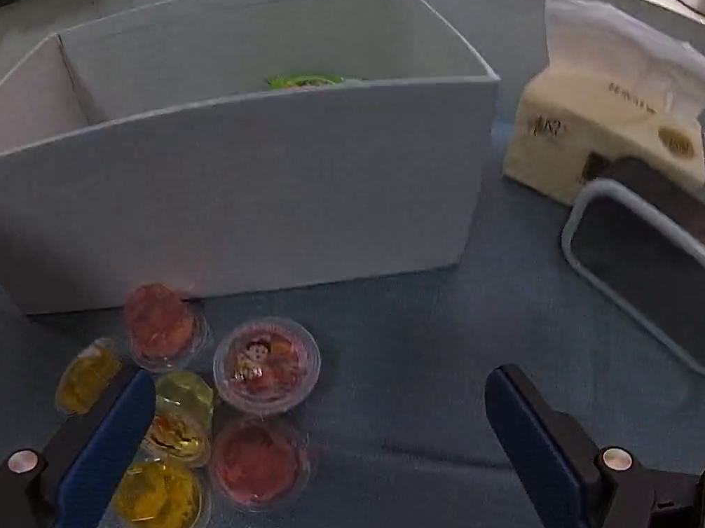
(1) Is the cartoon lid skinnier than 2 centimeters? Return a boolean.
Solution: false
(2) When the cartoon lid is moved to the yellow cup located at 160,502, does it go right or left in the photo?
Solution: left
(3) To get to the gray tray located at 668,285, what vertical direction in the photo does the yellow cup located at 160,502 need to move in?
Solution: up
(4) Must the gray tray located at 668,285 go left or right to be in the horizontal centre of the picture?
Solution: left
(5) If someone slid the big white box located at 212,201 over to the red cup located at 258,463, would it travel up or down in the frame?
Solution: down
(6) Imagine someone sliding the gray tray located at 668,285 over to the big white box located at 212,201. Right or left, in the image?
Solution: left
(7) To reach the tissue pack, does the cartoon lid need to go left or right, judging by the image?
Solution: right
